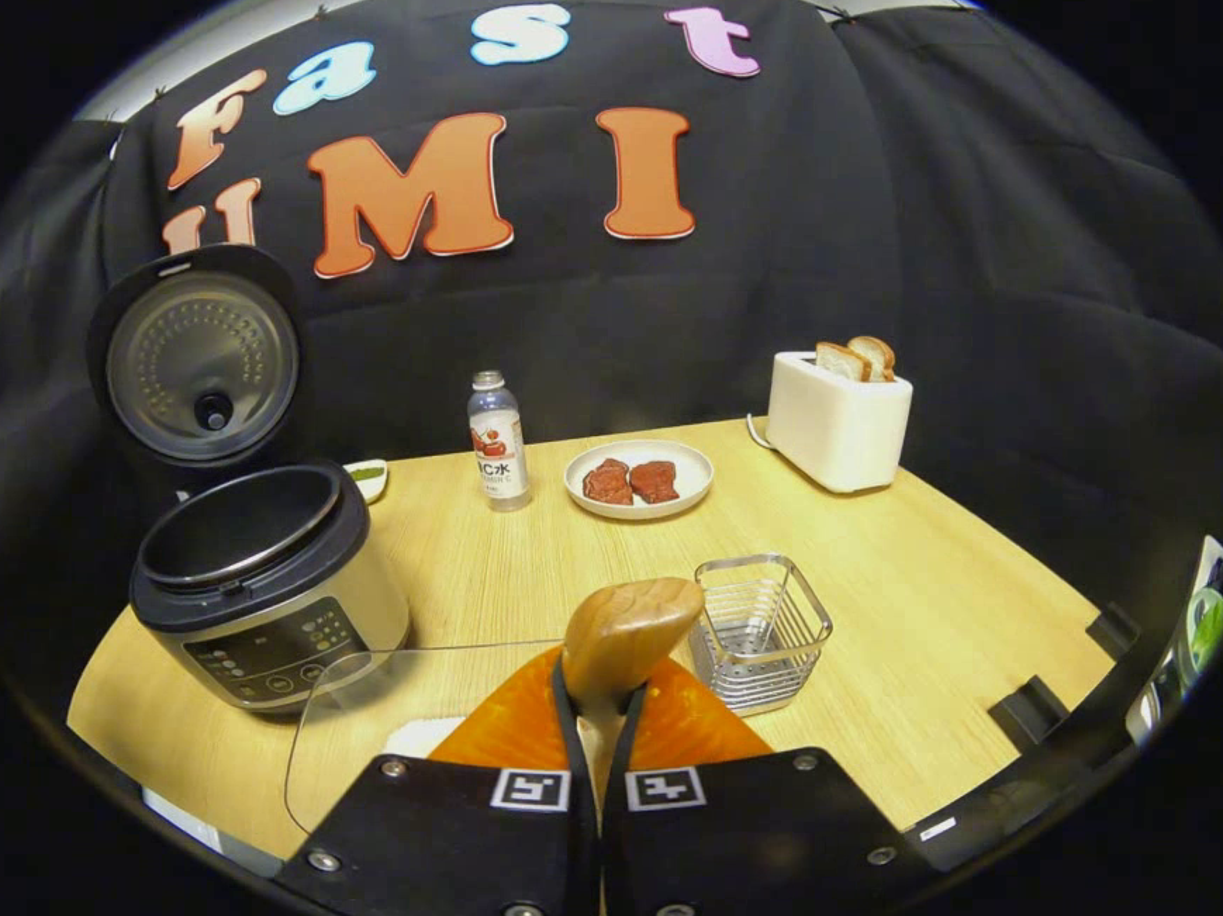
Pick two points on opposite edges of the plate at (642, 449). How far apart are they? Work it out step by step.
Actual size ~ 20.9 cm
Edges: (565, 479), (711, 479)
Size in the image = 711 - 565 = 146 px
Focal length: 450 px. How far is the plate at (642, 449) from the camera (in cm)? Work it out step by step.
Depth = focal length * actual size / size in the image = 450 * 20.9 / 146 = 64.4 cm
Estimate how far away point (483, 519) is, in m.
0.59
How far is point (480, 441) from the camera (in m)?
0.56
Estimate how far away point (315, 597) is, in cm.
24.1
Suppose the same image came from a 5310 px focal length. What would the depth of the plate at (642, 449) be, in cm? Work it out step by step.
Depth = focal length * actual size / size in the image = 5310 * 20.9 / 146 = 760.1 cm
